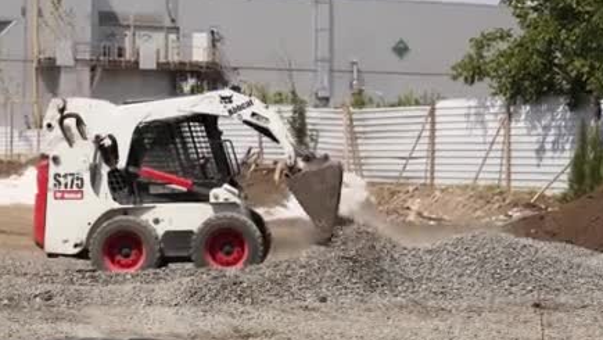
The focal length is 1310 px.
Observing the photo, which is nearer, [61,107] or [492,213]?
[61,107]

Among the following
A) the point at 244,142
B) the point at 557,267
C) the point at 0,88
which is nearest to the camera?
the point at 557,267

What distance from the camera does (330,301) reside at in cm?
1413

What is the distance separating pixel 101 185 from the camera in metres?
16.9

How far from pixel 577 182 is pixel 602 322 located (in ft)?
40.2

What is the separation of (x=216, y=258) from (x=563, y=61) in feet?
40.7

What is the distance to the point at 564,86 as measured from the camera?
2716 centimetres

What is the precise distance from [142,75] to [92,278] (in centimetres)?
5534

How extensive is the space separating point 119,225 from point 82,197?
26.3 inches

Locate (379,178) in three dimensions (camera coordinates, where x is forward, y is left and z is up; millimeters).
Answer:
(31884, -1885, -202)

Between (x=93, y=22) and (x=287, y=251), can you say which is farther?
(x=93, y=22)

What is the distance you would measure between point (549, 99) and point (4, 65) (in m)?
46.7

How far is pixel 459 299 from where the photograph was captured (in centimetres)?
1471

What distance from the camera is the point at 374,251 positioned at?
15.7 metres

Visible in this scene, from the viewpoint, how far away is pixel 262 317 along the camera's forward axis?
13.1 metres

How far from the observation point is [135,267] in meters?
16.7

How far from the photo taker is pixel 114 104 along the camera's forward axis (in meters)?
17.1

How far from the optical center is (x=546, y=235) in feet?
67.4

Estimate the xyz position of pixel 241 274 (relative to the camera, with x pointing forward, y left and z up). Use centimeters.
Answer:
(1485, 67, -118)

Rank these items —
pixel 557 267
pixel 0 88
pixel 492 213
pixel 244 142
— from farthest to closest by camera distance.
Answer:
pixel 0 88
pixel 244 142
pixel 492 213
pixel 557 267

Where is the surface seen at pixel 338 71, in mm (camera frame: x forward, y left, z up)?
(73752, -2104, 5533)

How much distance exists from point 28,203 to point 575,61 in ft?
46.8

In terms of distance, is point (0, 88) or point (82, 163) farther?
point (0, 88)
